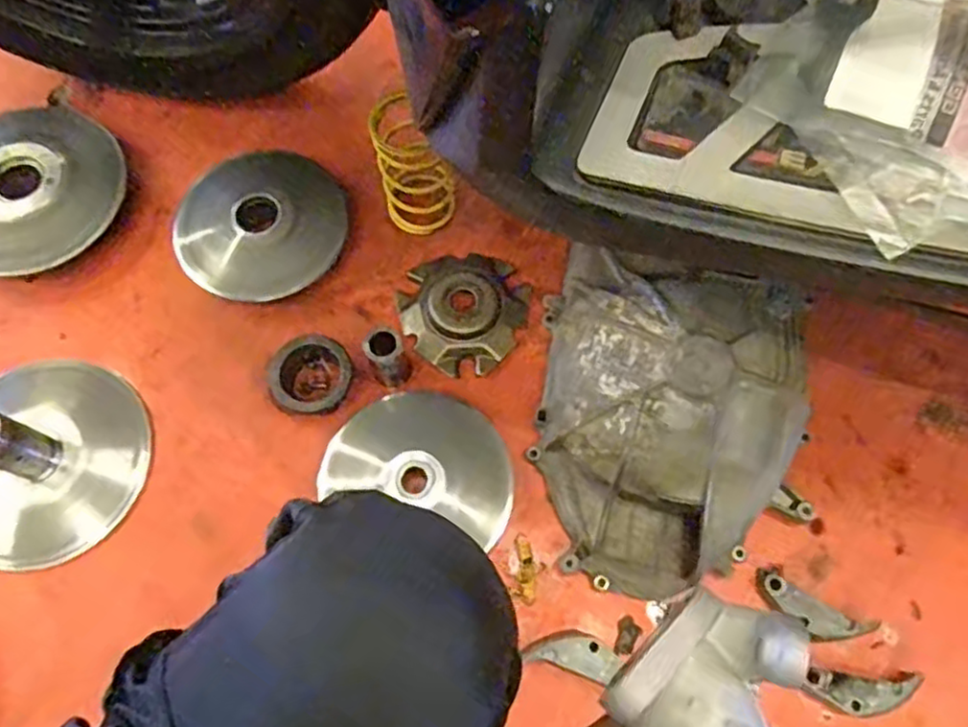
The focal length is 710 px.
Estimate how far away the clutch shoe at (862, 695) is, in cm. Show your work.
Edges: (802, 689), (912, 696)
Actual size parallel to the image plane ≈ 8.3 cm
Apparent size = √((912 - 802)² + (696 - 689)²) = 110 px
Depth = focal length × actual size / apparent size = 710 × 8.3 / 110 = 53.6 cm
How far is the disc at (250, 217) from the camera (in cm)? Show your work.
Edges: (172, 226), (350, 226)
Actual size parallel to the image plane ≈ 16.3 cm
Apparent size = 350 - 172 = 178 px
Depth = focal length × actual size / apparent size = 710 × 16.3 / 178 = 65.0 cm
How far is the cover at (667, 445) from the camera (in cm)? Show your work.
Edges: (653, 258), (656, 602)
Actual size parallel to the image plane ≈ 27.8 cm
Apparent size = √((656 - 653)² + (602 - 258)²) = 344 px
Depth = focal length × actual size / apparent size = 710 × 27.8 / 344 = 57.4 cm
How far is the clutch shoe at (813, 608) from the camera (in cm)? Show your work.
Edges: (756, 570), (873, 631)
Actual size parallel to the image plane ≈ 10.3 cm
Apparent size = √((873 - 756)² + (631 - 570)²) = 132 px
Depth = focal length × actual size / apparent size = 710 × 10.3 / 132 = 55.4 cm
